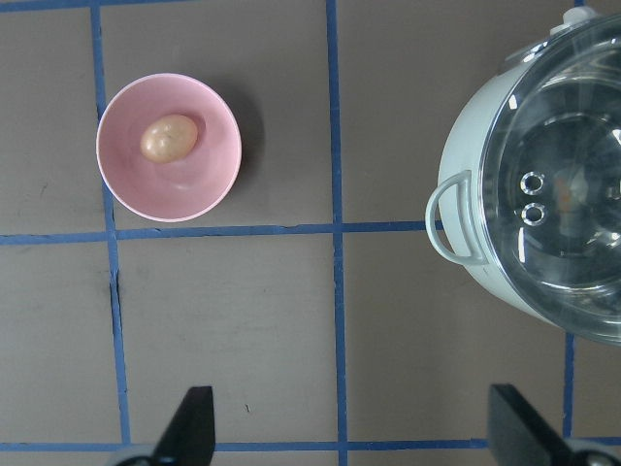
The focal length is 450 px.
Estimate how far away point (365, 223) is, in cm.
46.5
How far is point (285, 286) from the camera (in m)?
0.475
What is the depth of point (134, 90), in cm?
41.4
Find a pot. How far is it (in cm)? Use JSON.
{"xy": [466, 165], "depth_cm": 34.8}
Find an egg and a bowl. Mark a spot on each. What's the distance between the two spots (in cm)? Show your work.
Egg: at (170, 136), depth ≈ 43.8 cm
Bowl: at (189, 194), depth ≈ 45.5 cm
Offset across the image ≈ 5.7 cm
Depth offset = 45.5 − 43.8 = 1.7 cm
Total distance = √(offset across the image² + depth offset²) = √(5.7² + 1.7²) = 5.9 cm
